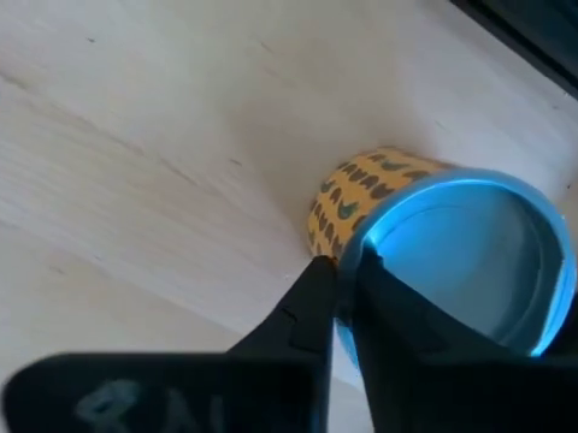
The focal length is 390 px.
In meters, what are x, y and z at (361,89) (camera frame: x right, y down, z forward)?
(0.025, -0.043, 0.131)

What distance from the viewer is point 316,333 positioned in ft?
0.22

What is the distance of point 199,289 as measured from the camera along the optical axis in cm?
14.9

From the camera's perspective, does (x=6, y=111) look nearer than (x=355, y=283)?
No

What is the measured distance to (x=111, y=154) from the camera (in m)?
0.13

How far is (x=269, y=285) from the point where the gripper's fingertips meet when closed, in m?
0.05

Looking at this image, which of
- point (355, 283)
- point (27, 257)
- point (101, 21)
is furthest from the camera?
point (27, 257)

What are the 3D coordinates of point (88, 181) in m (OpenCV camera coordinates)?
(-0.068, -0.012, 0.134)

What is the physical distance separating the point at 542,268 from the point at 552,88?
0.07 metres

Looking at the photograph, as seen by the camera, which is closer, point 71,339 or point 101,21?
point 101,21

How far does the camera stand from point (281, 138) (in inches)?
5.28

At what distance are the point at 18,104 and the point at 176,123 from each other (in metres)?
0.05

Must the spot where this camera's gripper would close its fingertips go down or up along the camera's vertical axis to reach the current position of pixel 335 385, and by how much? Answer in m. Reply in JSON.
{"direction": "down", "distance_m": 0.055}

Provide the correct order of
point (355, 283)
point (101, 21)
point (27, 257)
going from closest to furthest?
point (355, 283) → point (101, 21) → point (27, 257)

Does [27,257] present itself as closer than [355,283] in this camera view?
No

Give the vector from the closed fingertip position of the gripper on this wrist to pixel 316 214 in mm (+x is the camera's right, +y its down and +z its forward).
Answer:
(-4, -18, 25)

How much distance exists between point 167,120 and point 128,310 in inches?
2.87

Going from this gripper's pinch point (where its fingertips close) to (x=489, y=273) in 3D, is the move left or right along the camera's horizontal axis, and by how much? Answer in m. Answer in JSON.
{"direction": "right", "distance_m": 0.044}

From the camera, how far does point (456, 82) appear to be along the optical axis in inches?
5.22

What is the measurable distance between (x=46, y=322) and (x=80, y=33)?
104mm

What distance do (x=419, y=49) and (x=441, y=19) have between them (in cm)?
1.1

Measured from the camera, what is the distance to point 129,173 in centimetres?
13.4

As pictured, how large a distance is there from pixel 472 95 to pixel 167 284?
5.10 inches

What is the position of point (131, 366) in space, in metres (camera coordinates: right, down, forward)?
(-0.014, 0.013, 0.035)

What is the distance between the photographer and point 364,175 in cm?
12.2

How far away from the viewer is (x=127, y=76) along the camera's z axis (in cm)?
12.5

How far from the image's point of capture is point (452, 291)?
0.11 metres
